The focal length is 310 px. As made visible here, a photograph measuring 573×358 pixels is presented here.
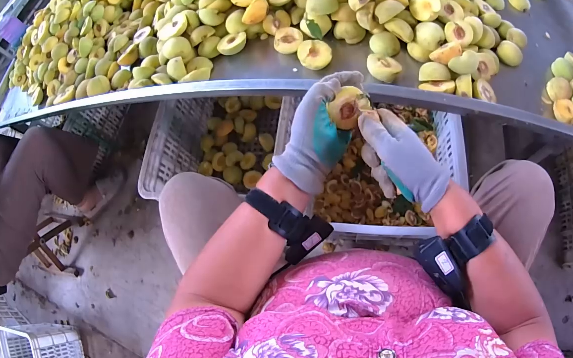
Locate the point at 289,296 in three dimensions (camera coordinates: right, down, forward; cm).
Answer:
(0.2, 12.8, 31.6)

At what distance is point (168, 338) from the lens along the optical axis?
23.4cm

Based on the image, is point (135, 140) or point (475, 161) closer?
point (475, 161)

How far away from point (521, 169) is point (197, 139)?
911 millimetres

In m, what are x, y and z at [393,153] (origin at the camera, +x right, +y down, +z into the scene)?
(0.119, -0.030, 0.328)

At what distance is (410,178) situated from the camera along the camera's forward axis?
0.320m

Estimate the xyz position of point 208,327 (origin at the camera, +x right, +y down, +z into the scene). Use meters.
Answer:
(-0.076, 0.135, 0.254)

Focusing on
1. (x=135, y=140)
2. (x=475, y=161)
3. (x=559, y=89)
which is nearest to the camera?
(x=559, y=89)

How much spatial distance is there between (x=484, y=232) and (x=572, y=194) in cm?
83.5

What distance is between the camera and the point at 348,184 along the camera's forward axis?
2.493 ft

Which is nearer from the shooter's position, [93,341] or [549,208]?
[549,208]

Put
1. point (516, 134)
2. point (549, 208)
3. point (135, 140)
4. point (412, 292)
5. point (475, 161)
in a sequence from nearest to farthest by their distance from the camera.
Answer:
point (412, 292) → point (549, 208) → point (516, 134) → point (475, 161) → point (135, 140)

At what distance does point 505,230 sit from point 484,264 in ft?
0.401

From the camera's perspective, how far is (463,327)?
208mm

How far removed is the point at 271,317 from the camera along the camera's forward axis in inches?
9.85

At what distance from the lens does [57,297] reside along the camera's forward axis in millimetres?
1004

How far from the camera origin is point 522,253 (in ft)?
1.089

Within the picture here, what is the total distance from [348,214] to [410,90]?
376mm

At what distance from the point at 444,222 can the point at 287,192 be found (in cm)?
18.6

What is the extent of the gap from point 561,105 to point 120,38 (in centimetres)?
103.6

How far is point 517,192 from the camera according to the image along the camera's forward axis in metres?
0.358

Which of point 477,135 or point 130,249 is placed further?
point 130,249

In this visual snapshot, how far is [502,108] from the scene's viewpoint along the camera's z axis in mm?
407
